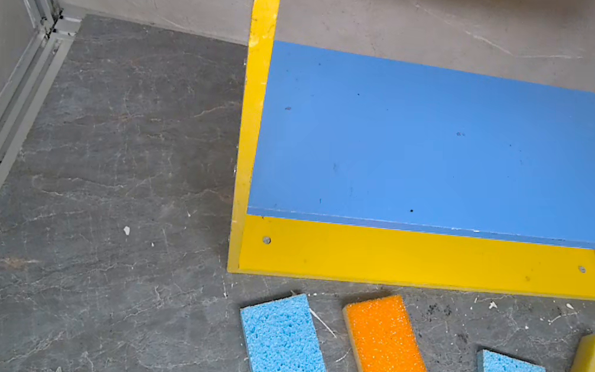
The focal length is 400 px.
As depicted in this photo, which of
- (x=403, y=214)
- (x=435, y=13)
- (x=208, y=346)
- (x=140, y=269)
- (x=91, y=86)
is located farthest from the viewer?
(x=435, y=13)

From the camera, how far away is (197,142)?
0.532 m

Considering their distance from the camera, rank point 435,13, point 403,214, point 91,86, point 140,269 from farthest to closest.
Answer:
1. point 435,13
2. point 91,86
3. point 140,269
4. point 403,214

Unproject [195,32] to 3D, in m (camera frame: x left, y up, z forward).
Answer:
(0.167, 0.232, 0.661)

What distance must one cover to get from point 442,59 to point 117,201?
548 mm

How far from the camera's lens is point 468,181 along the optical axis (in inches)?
15.55

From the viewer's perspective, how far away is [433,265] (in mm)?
492

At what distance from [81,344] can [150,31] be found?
440 millimetres

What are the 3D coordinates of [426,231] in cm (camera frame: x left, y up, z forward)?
(-11.9, -4.0, 36.5)

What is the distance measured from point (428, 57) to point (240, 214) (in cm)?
48.6

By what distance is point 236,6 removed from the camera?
62.5 cm

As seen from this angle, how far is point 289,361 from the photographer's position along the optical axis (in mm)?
398

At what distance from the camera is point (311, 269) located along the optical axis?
0.458m

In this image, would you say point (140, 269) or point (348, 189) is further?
point (140, 269)

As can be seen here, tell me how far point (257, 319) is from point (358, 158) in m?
0.189

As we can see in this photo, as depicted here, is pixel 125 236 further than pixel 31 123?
No

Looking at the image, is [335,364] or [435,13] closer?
[335,364]

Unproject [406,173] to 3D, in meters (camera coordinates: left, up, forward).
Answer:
(-0.105, 0.010, 0.385)

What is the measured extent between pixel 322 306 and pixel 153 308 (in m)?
0.186

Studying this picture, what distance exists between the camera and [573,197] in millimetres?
410

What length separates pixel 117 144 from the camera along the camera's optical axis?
507mm

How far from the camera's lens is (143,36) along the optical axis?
2.010 ft

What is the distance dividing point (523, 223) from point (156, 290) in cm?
38.0
